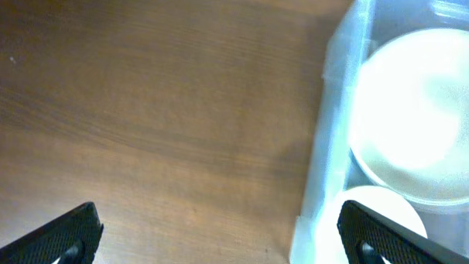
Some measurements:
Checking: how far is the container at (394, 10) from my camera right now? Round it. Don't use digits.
thirty-one centimetres

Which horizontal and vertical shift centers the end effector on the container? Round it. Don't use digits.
twenty-two centimetres right; seven centimetres up

